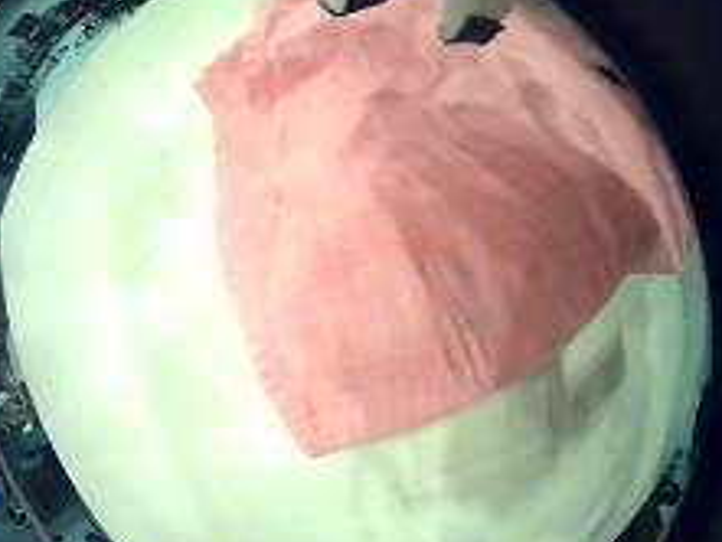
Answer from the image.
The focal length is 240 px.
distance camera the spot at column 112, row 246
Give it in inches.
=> ~3.8in
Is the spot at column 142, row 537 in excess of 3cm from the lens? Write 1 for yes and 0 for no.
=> 1
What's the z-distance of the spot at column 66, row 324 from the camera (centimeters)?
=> ~9.3cm
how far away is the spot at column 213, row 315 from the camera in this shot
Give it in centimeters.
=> ~9.3cm
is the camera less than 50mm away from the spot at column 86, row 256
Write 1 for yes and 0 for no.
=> 0
